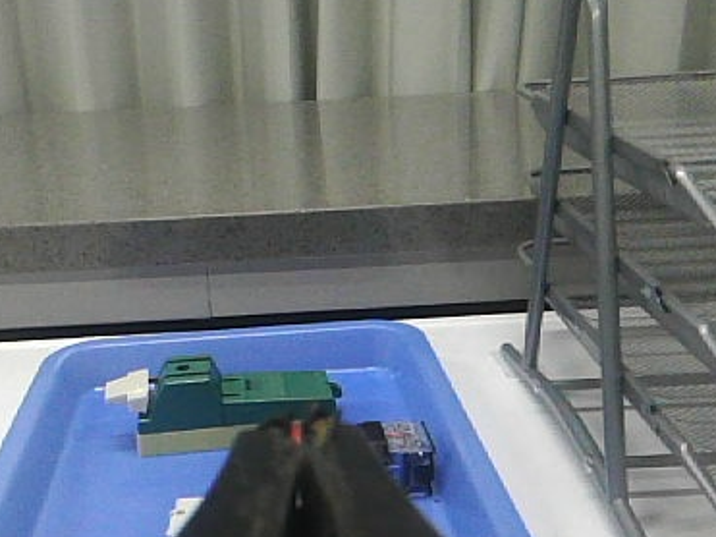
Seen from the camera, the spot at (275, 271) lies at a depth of 75.5 centimeters.
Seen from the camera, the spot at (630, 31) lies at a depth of 130.9 centimeters.
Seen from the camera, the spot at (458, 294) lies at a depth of 77.8 centimeters.
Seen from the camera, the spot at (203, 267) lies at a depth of 74.7 centimeters.
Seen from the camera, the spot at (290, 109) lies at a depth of 120.9 centimeters.
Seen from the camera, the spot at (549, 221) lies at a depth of 58.4 centimeters.
